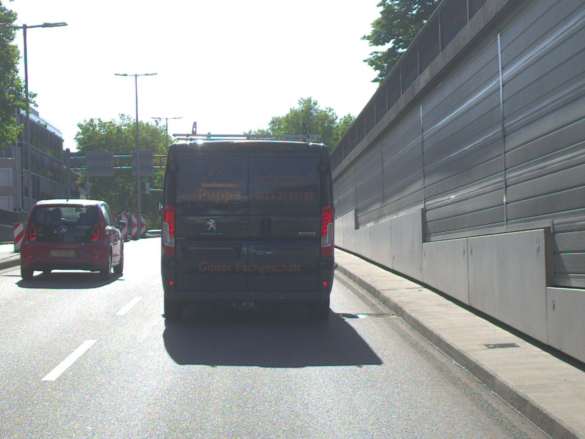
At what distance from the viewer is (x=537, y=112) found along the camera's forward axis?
39.5ft

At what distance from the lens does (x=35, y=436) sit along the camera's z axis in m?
8.19

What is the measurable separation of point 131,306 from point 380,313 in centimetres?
360

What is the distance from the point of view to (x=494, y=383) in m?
10.5

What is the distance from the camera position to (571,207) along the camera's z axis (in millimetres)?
10829

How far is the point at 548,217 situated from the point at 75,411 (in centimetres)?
477

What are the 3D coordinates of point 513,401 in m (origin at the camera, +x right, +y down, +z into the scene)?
(1.63, 1.33, 9.69)

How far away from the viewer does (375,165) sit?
28.7 m

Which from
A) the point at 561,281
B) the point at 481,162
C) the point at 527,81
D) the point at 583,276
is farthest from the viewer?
the point at 481,162

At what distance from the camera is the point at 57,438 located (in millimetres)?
8209

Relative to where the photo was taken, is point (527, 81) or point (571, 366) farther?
point (527, 81)

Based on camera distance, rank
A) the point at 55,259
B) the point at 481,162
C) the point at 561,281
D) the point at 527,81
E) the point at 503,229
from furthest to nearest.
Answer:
the point at 55,259, the point at 481,162, the point at 503,229, the point at 527,81, the point at 561,281

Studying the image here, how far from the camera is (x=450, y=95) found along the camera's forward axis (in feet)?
57.3

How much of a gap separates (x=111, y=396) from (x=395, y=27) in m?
57.9

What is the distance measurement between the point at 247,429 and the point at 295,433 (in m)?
0.35

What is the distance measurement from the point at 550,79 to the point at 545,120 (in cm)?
41

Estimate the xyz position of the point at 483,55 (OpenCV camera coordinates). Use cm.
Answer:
(216, -184, 1478)

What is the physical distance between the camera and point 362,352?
13050mm

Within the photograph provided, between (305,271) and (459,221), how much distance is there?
3156 mm

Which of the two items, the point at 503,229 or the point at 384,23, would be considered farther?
the point at 384,23

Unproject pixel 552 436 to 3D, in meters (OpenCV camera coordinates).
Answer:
(1.66, 1.37, 8.34)

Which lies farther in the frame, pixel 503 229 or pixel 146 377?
pixel 503 229

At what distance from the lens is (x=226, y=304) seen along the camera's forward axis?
14521 millimetres
